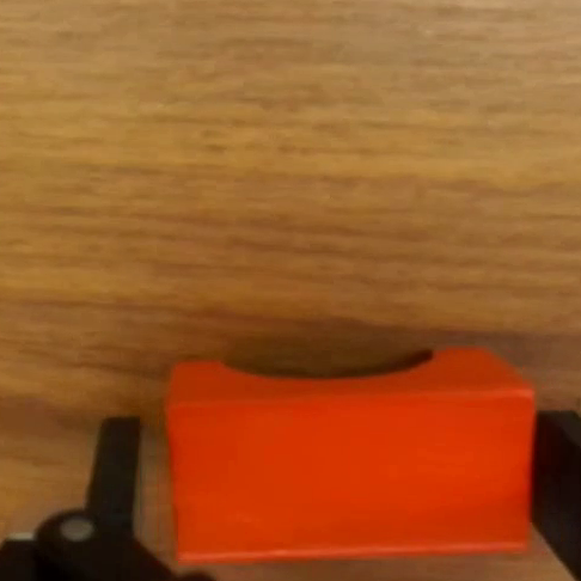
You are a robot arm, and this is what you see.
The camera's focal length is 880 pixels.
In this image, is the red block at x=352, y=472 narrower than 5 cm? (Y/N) Y
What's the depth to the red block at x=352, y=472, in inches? approximately 5.9 in
